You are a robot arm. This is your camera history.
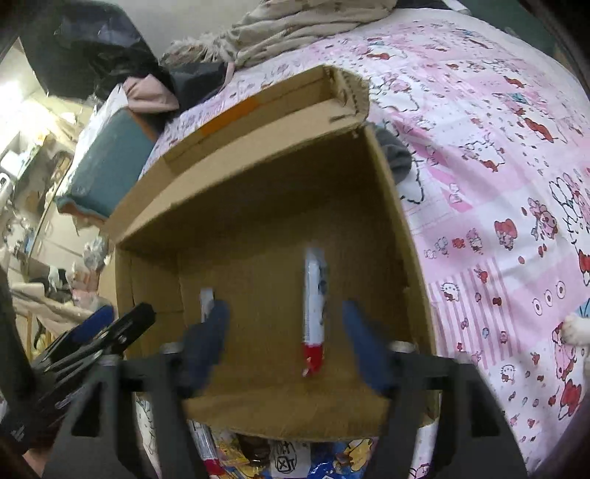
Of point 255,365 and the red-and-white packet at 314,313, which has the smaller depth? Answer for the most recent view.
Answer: the red-and-white packet at 314,313
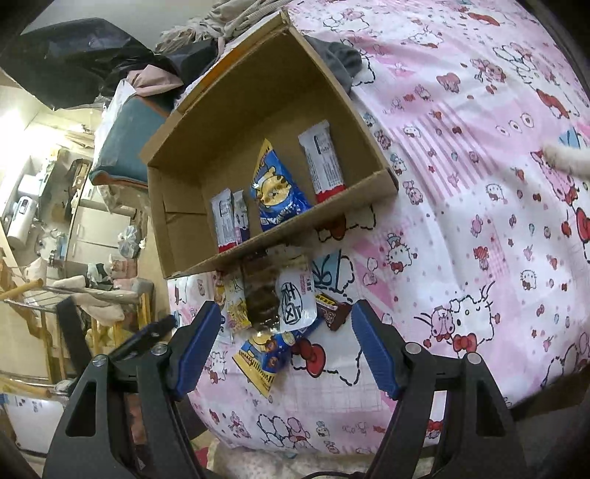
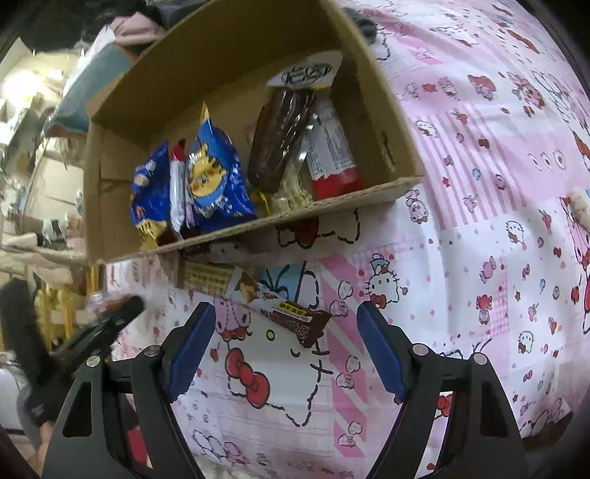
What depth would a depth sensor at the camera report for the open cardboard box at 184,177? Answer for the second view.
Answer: about 0.34 m
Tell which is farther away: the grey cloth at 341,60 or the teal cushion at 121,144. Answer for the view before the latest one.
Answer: the teal cushion
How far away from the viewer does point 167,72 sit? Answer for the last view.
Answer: about 0.16 m
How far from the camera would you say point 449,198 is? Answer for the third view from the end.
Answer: about 0.19 m
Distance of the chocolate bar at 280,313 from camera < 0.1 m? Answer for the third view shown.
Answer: no
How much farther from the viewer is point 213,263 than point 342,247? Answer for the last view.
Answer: about 0.03 m
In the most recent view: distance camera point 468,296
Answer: about 0.11 m
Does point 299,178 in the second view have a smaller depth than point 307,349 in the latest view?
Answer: no
